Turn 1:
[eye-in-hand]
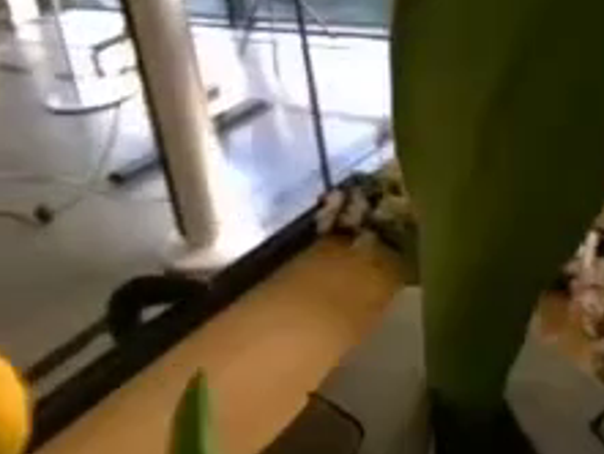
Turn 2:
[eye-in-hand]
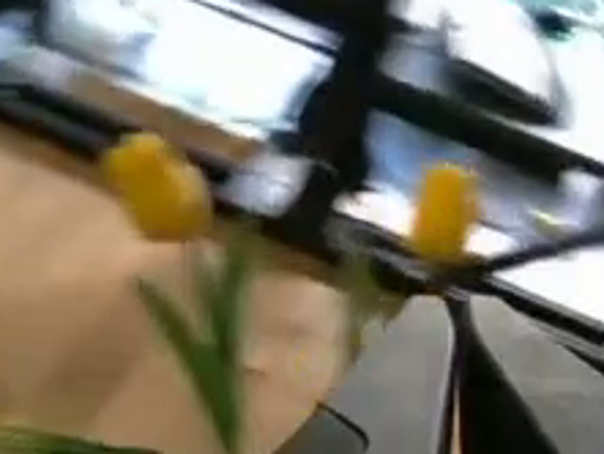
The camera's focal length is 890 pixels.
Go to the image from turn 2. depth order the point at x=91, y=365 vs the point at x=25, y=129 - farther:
point at x=25, y=129
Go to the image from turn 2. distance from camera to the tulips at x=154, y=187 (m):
0.358
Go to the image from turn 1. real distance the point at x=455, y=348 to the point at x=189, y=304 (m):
0.643
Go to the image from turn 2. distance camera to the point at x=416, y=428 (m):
0.073
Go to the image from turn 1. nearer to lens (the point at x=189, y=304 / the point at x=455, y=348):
point at x=455, y=348
